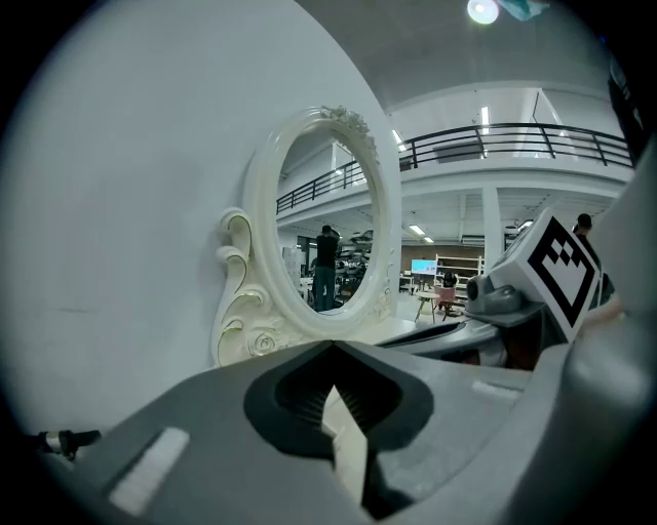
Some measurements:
Pixel x=267, y=290 appears at a camera distance of 26.7cm.
The estimated distance from pixel x=267, y=290 to pixel x=416, y=333 is 24.0cm.
Between pixel x=416, y=333 and pixel x=196, y=243, the one that lies farther from the camera is pixel x=196, y=243.
distance from pixel x=259, y=266 to pixel x=259, y=236 is roughly 5.1cm
The range from the camera to pixel x=259, y=236 is 24.8cm.
